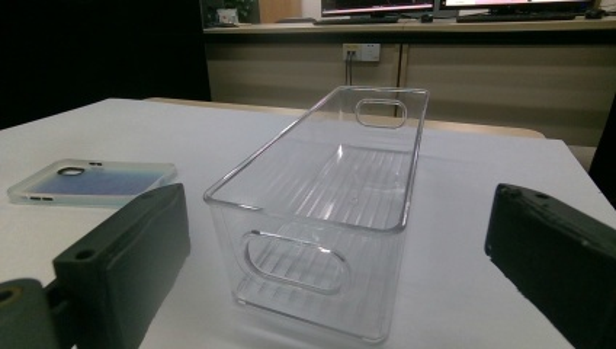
Q1. Jaw opening for the bin in centimeters? Round it. Return JSON.
A1. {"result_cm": 10}

Q2. Which is the far one, the bin or the phone case? Return JSON.
A2. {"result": "phone case"}

